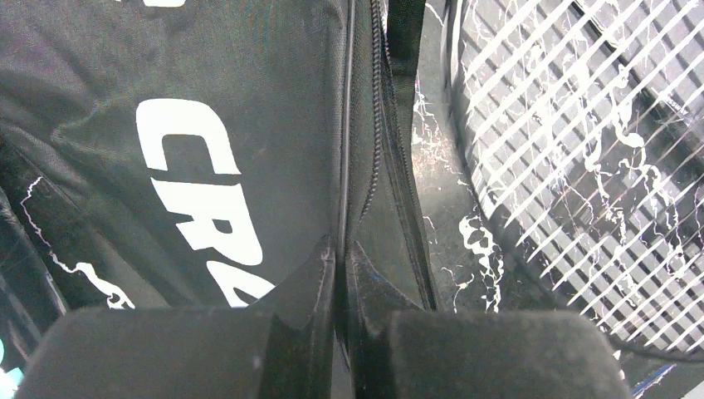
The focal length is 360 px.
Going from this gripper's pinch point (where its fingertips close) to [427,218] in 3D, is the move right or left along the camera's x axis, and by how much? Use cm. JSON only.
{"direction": "right", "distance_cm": 6.7}

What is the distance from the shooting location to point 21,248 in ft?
0.626

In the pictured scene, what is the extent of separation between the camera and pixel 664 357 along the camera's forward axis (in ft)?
1.304

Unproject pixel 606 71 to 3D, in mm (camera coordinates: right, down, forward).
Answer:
(218, -110, 297)

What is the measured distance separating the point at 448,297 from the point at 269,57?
0.759 ft

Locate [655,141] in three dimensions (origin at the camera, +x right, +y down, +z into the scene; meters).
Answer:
(0.285, -0.057, 0.326)

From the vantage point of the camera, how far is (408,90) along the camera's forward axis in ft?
0.841

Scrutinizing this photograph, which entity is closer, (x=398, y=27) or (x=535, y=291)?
(x=398, y=27)

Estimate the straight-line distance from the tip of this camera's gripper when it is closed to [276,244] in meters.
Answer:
0.109

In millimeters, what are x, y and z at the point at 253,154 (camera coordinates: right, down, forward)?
(-59, -32, 232)

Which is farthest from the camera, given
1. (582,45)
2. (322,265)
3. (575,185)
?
(575,185)

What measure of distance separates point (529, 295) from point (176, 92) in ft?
1.078

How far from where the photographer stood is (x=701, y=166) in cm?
34.7

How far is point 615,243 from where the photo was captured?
1.119 ft

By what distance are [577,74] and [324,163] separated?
0.740 ft

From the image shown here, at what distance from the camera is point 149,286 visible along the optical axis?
9.44 inches

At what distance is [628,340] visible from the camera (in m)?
0.378

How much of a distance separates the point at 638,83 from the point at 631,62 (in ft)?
0.067

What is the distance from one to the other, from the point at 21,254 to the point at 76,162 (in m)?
0.058

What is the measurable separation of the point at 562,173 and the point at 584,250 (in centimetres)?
8.3

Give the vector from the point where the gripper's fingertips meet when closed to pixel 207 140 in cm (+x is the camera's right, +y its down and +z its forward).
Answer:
(-8.5, -5.7, 7.6)

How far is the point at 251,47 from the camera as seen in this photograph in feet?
0.713

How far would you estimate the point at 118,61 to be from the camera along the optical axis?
20.3 centimetres

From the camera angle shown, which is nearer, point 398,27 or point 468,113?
point 398,27

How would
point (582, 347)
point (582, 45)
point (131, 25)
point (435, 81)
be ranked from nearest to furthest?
point (582, 347) → point (131, 25) → point (435, 81) → point (582, 45)

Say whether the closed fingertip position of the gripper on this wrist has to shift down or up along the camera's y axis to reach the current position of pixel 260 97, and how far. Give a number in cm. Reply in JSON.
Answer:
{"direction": "up", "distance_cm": 8.4}

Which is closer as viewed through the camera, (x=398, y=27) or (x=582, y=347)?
(x=582, y=347)
